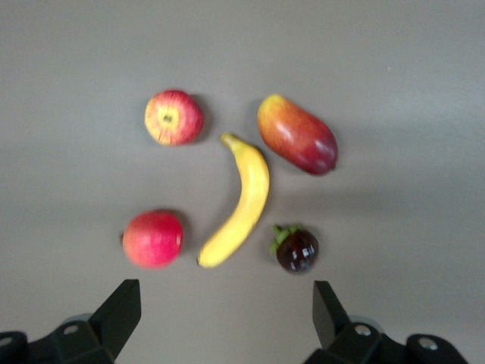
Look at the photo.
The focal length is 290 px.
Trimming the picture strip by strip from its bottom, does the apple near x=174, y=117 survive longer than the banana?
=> yes
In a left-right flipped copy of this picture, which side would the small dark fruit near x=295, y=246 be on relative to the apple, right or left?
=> left
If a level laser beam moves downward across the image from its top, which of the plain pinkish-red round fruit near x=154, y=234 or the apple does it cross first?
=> the apple
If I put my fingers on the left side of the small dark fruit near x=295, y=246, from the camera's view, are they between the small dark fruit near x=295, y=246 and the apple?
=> yes
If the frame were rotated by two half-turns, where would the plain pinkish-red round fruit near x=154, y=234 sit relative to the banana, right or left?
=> left
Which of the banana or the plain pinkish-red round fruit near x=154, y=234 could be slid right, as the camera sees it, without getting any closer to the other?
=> the banana
